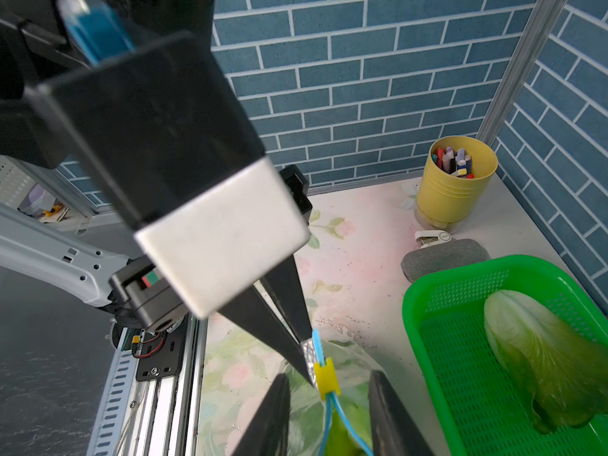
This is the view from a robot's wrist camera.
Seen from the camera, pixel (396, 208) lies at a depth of 23.6 inches.
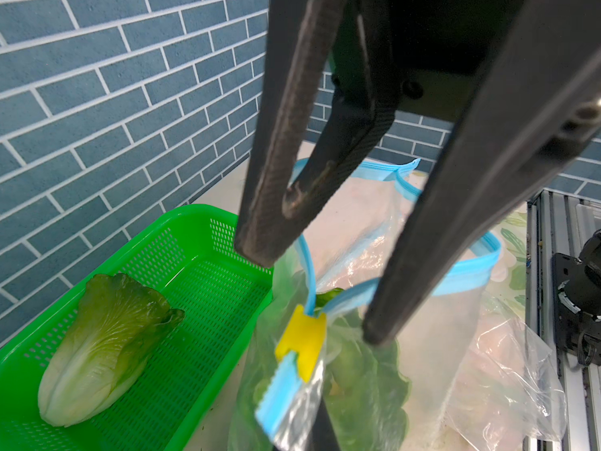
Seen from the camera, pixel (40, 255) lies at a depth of 17.1 inches.
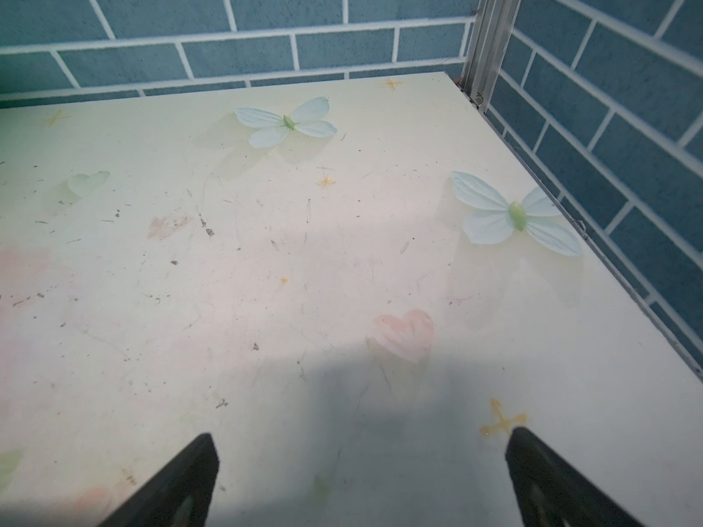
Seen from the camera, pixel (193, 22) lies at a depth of 12.5 inches.
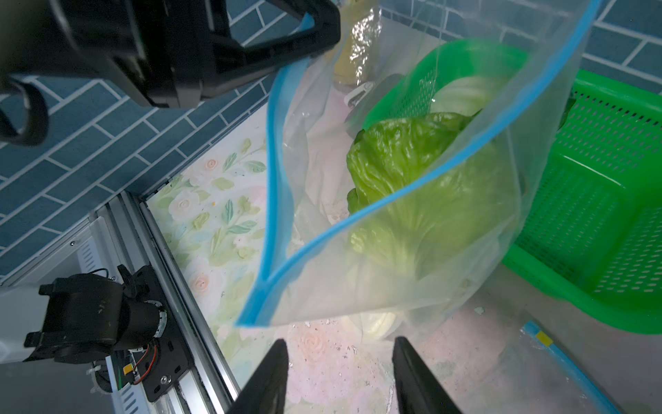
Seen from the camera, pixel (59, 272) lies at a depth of 18.2 inches.
